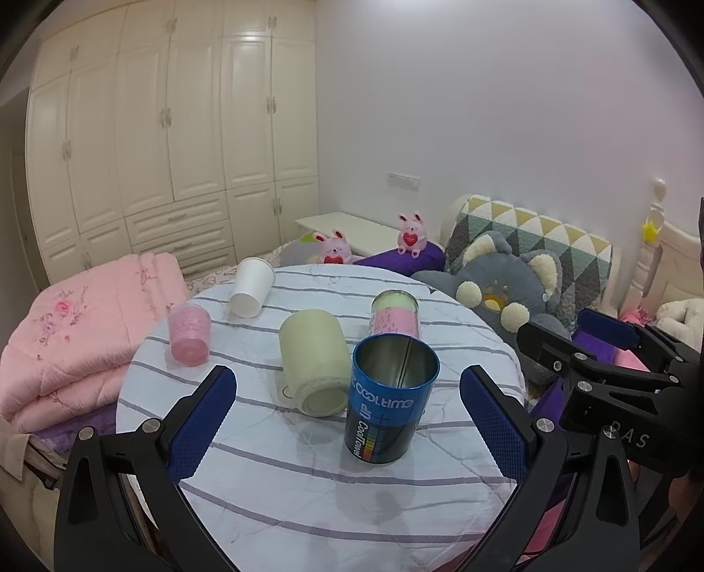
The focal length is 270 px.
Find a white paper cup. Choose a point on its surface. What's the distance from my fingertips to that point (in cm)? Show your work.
Where the fingertips would meet: pixel (345, 360), depth ≈ 13.1 cm
White paper cup: pixel (252, 287), depth ≈ 40.6 cm
Forward = object depth − fingertip depth = 40.6 − 13.1 = 27.5 cm
Right of the fingertips ≈ -14.5 cm
Down from the fingertips ≈ -3.8 cm
Straight-line distance = √(forward² + right² + down²) = √(27.5² + (-14.5)² + (-3.8)²) = 31.3 cm
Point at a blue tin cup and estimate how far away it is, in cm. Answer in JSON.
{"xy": [390, 401], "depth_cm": 17.1}
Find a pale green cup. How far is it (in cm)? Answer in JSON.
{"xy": [313, 357], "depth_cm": 25.8}
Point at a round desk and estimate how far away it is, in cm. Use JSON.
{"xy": [308, 493], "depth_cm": 18.2}
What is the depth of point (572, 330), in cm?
64.2
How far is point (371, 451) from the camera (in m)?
0.20
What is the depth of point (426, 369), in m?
0.20
